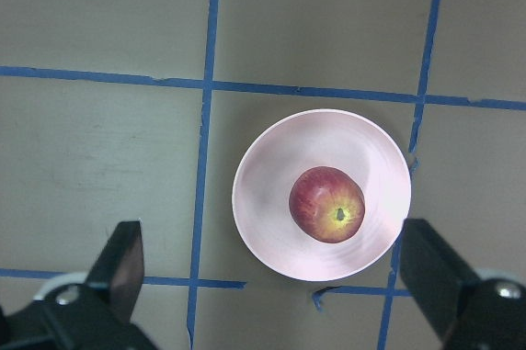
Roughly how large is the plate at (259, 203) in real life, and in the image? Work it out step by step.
Physical size ≈ 19.7 cm
Edge pixels: (232, 195), (410, 195)
Apparent size = 410 − 232 = 178 px
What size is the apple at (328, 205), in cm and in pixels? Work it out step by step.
Physical size ≈ 7.8 cm
Edge pixels: (294, 184), (360, 225)
Apparent size = √((360 − 294)² + (225 − 184)²) = 78 px
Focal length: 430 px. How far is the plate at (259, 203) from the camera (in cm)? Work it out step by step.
Distance = focal length × physical size ÷ apparent size = 430 × 19.7 ÷ 178 = 47.6 cm
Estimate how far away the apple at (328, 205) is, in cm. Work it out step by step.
Distance = focal length × physical size ÷ apparent size = 430 × 7.8 ÷ 78 = 43.0 cm
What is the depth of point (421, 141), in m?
0.491
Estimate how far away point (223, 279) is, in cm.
51.4
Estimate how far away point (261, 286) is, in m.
0.517
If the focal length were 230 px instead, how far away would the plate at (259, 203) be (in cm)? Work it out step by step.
Distance = focal length × physical size ÷ apparent size = 230 × 19.7 ÷ 178 = 25.5 cm
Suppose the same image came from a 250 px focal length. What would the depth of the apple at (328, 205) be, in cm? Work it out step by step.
Distance = focal length × physical size ÷ apparent size = 250 × 7.8 ÷ 78 = 25.0 cm
